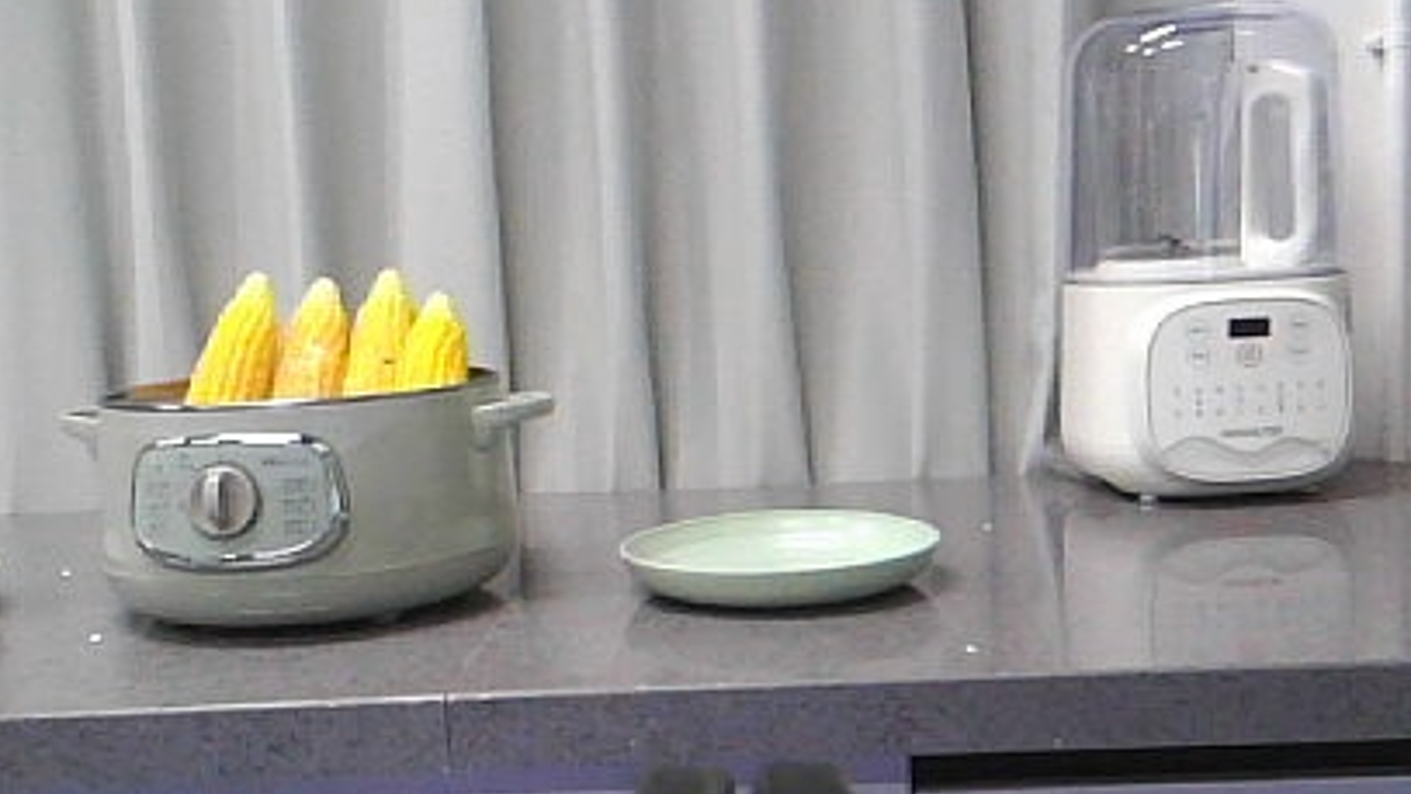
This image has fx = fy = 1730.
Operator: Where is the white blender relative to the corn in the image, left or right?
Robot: right
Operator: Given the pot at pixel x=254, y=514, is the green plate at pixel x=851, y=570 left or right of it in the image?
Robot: right
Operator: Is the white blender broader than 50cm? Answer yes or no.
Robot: No.
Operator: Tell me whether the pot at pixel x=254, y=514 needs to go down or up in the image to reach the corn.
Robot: up
